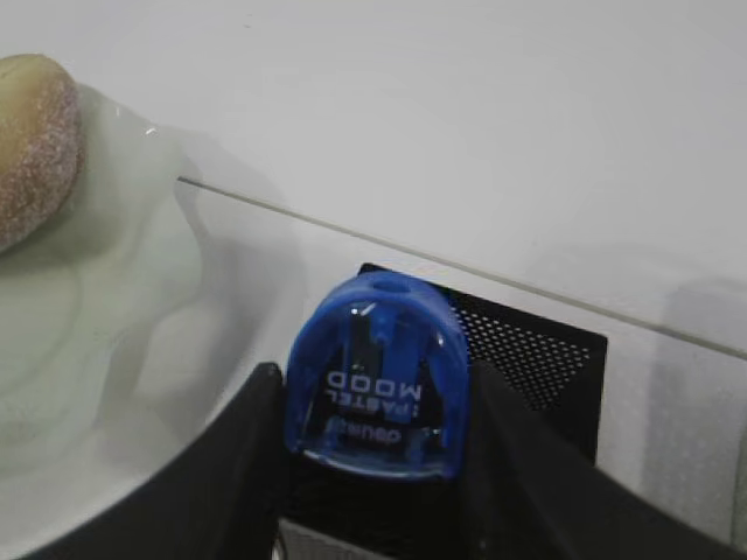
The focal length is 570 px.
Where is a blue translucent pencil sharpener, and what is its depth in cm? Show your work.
Position in the image: (379, 373)
Edge pixels: (373, 476), (383, 272)
Apparent size = √((383 - 373)² + (476 - 272)²) = 204 px
Real size ≈ 3.9 cm
Depth = focal length · real size / apparent size = 570 · 3.9 / 204 = 10.9 cm
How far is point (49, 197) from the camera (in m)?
0.262
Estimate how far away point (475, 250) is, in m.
0.311
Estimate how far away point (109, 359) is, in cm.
24.5
